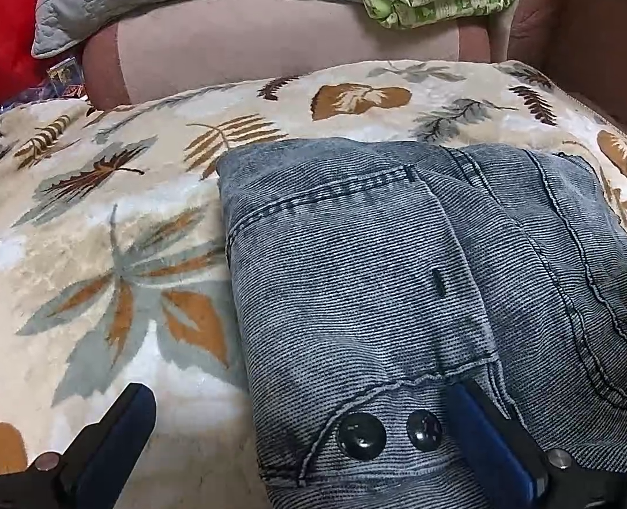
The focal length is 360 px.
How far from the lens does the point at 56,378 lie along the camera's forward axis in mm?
133

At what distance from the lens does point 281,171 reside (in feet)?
0.536

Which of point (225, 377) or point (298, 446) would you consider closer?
point (298, 446)

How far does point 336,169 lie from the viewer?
0.158 meters

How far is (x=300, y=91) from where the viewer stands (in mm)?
419

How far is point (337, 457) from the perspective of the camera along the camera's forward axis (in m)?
0.083

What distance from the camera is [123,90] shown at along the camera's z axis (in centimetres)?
51.0

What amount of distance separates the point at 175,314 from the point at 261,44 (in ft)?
1.704

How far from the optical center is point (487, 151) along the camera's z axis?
0.563 ft

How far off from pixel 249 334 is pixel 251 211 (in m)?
0.056

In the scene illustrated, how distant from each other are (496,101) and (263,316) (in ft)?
1.465

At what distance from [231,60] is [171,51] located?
4.20 inches

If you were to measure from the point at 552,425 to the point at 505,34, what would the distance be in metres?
0.772

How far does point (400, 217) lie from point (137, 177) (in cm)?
23.8

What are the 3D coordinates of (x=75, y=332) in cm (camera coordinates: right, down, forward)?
(-12.7, 3.9, 15.6)

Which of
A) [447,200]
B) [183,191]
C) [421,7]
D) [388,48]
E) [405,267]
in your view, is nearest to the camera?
[405,267]

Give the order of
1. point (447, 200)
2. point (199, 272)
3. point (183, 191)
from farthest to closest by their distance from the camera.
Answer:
1. point (183, 191)
2. point (199, 272)
3. point (447, 200)

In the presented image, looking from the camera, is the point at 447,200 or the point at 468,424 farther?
the point at 447,200

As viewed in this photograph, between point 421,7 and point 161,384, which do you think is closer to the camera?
point 161,384

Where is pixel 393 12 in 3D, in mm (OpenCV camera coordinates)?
(136, -402, 479)

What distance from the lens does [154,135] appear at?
35.0 cm

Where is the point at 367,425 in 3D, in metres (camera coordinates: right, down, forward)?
(0.015, 0.046, 0.088)

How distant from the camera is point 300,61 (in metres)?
0.541
